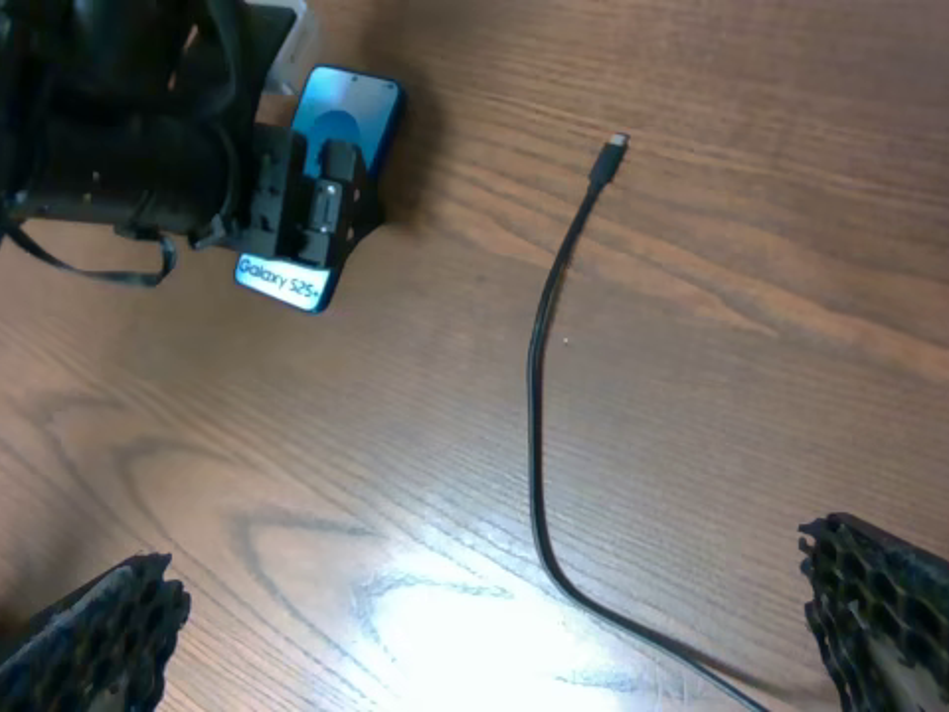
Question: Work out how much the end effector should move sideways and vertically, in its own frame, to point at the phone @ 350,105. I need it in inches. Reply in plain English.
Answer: The sideways and vertical offset from the gripper's axis to the phone @ 350,105 is 3.0 in to the left and 1.8 in up.

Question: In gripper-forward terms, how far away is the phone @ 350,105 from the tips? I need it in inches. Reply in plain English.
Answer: The gripper's remaining advance to be level with the phone @ 350,105 is 14.3 in.

